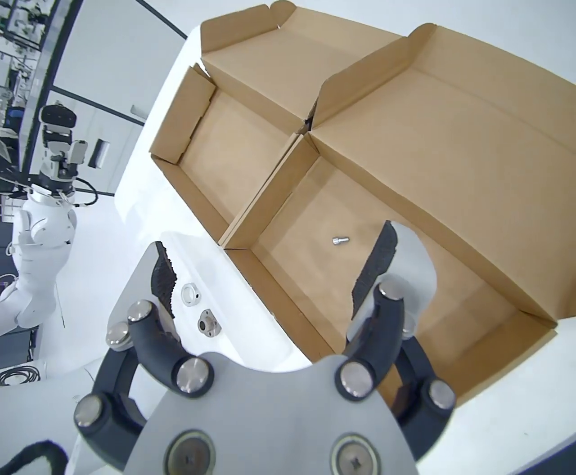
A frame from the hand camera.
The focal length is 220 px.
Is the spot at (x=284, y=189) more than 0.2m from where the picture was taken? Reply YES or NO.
YES

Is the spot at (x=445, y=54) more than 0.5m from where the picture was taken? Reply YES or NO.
NO

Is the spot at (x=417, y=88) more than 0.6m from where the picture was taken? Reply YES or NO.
NO

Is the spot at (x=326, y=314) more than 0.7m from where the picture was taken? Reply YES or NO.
NO

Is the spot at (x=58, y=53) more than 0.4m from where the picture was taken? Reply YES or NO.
YES

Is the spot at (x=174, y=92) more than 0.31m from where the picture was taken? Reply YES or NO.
YES

